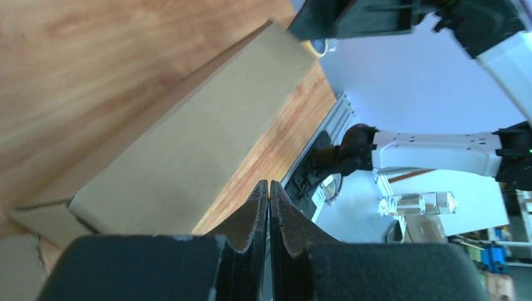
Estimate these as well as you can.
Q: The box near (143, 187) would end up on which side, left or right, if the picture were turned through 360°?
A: left
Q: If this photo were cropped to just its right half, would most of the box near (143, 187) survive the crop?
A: no
